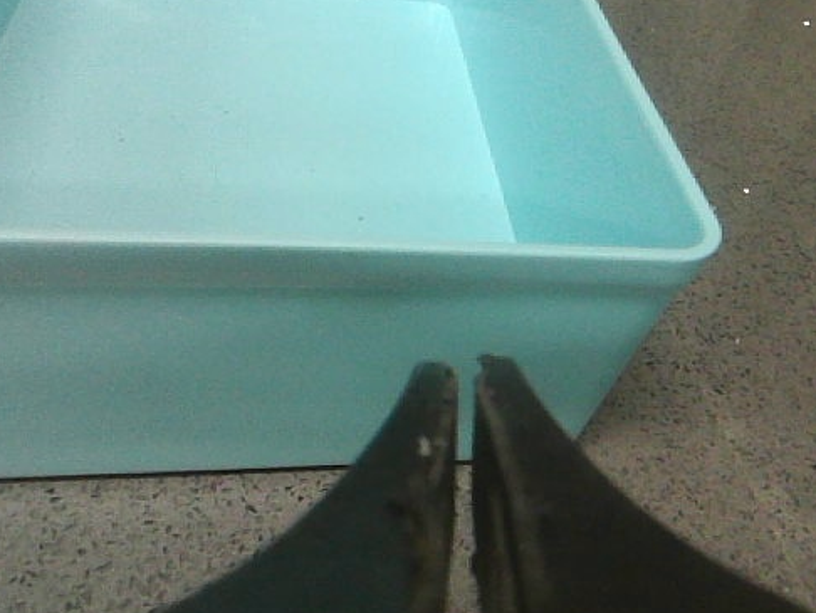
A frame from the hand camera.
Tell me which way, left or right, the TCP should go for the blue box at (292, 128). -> Left
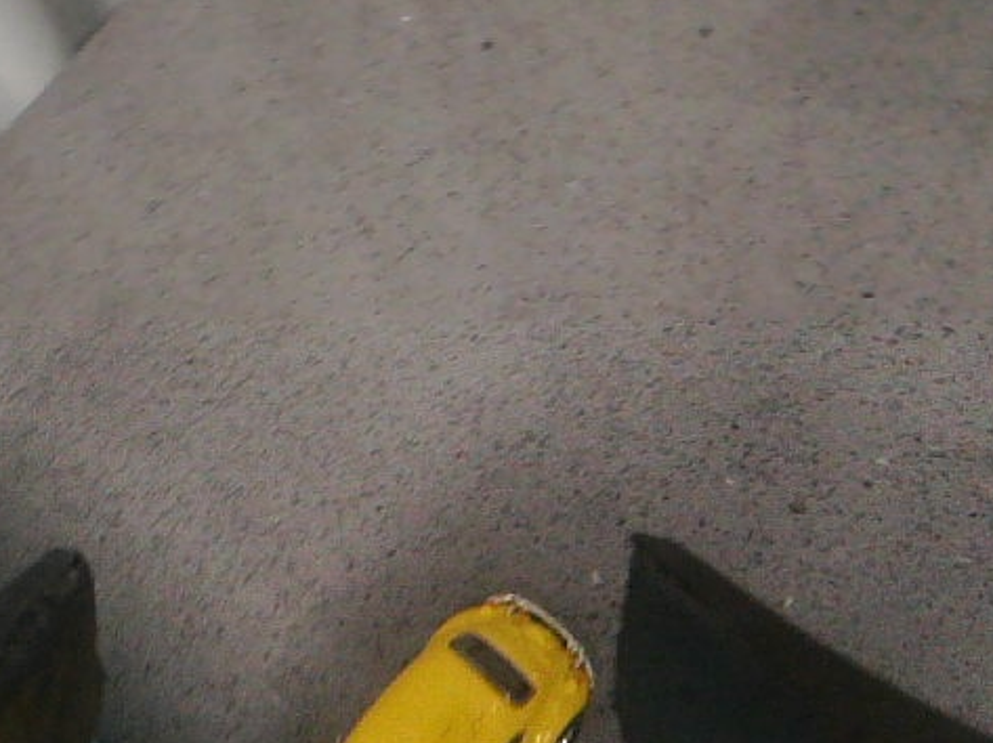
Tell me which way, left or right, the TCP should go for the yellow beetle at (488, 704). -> Right
